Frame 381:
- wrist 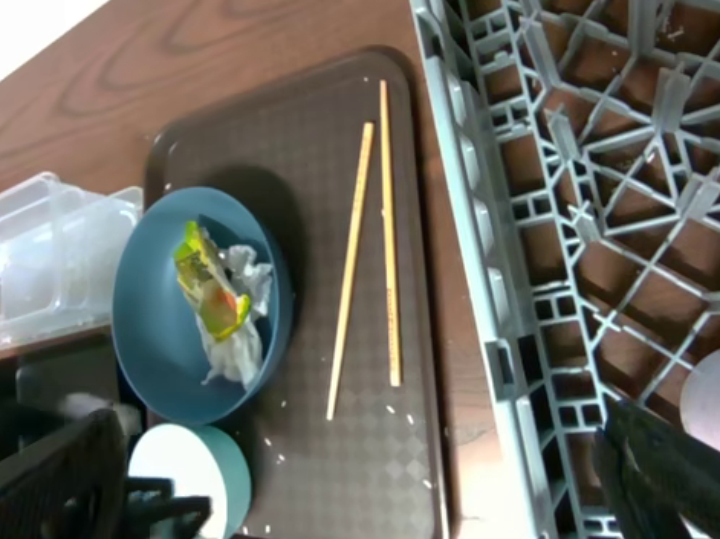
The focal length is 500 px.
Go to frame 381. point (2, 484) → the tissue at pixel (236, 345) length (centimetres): 34.7
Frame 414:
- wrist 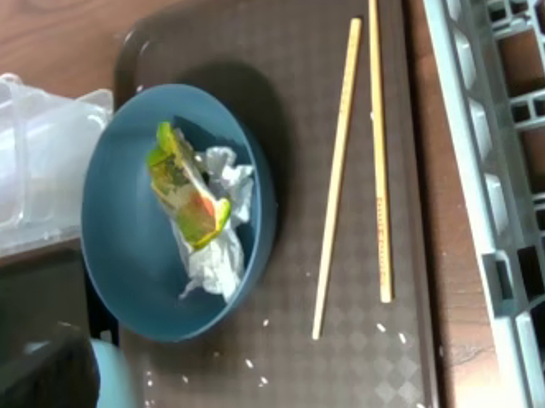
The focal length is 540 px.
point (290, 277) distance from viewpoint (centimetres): 41.6
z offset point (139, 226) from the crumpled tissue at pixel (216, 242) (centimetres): 8.8
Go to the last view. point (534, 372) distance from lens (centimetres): 23.7
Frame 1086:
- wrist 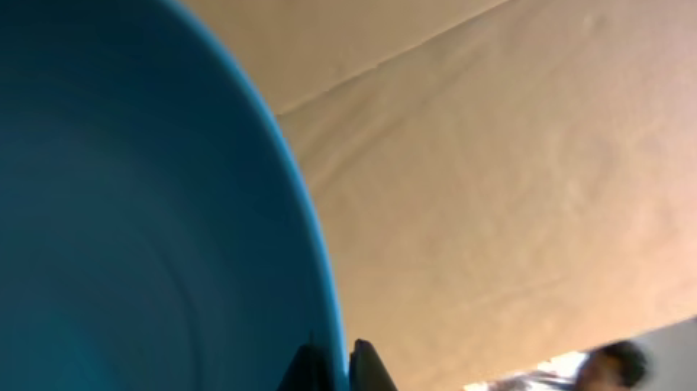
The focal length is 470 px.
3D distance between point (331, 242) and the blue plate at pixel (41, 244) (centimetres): 35.6
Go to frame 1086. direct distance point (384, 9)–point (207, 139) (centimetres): 29.4
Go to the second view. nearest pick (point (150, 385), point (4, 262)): point (150, 385)
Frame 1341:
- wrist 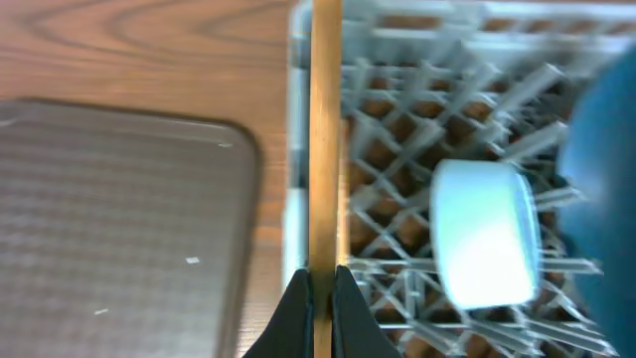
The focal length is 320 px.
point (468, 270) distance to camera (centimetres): 21.6
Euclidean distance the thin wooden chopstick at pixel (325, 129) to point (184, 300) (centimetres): 27.7
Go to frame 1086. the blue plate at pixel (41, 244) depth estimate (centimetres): 14.1
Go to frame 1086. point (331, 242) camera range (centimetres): 48.7
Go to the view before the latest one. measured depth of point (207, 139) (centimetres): 12.6
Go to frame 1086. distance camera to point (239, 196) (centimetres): 12.5
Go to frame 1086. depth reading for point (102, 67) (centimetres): 13.0
